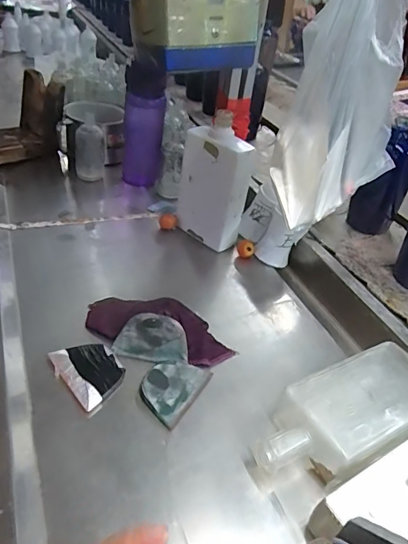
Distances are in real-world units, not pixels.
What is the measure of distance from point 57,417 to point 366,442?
298mm

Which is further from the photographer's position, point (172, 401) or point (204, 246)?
point (204, 246)

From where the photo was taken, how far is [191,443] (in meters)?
0.43

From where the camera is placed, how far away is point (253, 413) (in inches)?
18.57

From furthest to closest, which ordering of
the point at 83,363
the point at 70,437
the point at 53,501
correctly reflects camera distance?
the point at 83,363
the point at 70,437
the point at 53,501

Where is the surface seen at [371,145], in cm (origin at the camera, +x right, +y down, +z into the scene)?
(20.2, -15.3, 52.1)

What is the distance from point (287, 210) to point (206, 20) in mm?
256

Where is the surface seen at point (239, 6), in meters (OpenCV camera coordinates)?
(0.045, -0.335, 0.533)

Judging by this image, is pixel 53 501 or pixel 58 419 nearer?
pixel 53 501

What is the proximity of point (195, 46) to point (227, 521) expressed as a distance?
0.52 metres

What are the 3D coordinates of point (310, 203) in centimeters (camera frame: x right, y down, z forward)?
(12.3, -7.9, 49.9)

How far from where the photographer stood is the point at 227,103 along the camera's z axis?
65.8 centimetres

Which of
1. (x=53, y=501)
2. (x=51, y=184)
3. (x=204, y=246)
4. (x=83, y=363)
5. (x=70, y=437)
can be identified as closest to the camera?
(x=53, y=501)

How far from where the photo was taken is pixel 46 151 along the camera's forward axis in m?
0.90

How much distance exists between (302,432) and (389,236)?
0.47 metres

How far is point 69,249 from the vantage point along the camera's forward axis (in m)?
0.66

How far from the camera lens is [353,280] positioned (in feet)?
2.06

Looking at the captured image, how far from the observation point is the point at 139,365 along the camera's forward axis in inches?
19.30

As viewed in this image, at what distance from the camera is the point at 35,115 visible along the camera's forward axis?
2.919 feet

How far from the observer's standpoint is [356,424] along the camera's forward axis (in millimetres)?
422

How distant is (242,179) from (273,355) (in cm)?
26.2

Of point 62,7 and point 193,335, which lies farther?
point 62,7

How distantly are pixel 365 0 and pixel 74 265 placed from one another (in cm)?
48.5
